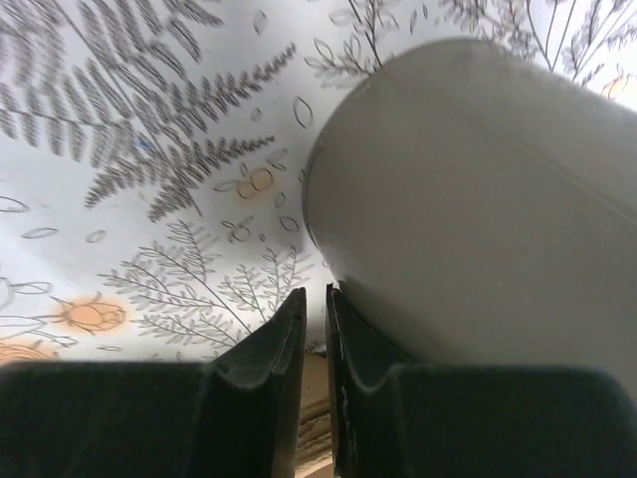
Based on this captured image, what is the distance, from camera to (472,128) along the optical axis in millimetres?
96

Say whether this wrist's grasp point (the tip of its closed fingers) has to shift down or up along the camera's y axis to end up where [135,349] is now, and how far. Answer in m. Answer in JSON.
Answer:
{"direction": "down", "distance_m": 0.027}

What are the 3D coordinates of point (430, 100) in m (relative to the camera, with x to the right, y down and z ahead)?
(0.031, -0.039, 0.107)

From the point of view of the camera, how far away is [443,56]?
4.68 inches

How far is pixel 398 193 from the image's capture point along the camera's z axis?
10.3 centimetres

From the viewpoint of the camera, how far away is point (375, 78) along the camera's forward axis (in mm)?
124

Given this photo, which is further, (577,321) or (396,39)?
(396,39)

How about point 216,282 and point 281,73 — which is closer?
point 281,73

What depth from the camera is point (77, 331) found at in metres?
0.15

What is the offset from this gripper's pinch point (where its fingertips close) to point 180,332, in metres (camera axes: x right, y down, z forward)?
(-0.060, 0.020, 0.023)

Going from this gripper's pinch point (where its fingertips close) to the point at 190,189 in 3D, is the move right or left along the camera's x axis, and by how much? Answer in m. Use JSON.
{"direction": "left", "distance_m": 0.041}

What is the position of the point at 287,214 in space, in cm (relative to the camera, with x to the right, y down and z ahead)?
(-1.2, -1.1, 15.0)

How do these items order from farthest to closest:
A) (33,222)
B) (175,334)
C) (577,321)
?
1. (175,334)
2. (33,222)
3. (577,321)

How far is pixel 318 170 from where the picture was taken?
5.28 inches

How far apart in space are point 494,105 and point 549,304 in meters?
0.05

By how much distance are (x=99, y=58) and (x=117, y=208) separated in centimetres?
4.6

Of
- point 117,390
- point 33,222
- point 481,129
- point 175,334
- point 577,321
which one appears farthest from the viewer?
point 175,334

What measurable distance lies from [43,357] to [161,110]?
0.374ft

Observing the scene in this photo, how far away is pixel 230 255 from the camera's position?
0.15 meters

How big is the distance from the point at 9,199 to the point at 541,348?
0.456 feet

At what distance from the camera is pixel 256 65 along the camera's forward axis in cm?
11.0

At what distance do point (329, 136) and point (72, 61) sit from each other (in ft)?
0.24

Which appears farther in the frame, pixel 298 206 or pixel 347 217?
pixel 298 206

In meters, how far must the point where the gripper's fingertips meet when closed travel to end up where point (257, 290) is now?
0.04

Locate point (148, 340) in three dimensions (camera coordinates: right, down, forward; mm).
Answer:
(-74, 42, 169)

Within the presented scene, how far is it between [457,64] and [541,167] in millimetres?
48

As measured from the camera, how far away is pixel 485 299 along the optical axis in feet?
0.27
